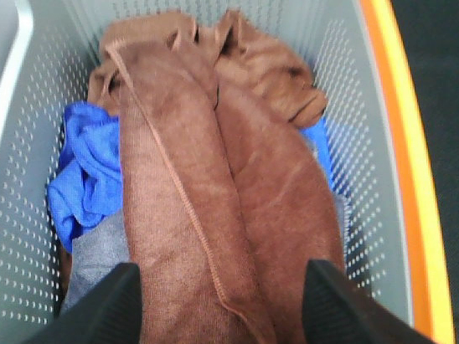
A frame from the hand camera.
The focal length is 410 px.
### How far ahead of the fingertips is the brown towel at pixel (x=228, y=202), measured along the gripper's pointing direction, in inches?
7.7 inches

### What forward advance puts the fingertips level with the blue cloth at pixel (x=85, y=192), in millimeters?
225 millimeters

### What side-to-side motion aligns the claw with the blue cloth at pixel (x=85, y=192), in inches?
4.4 inches to the left

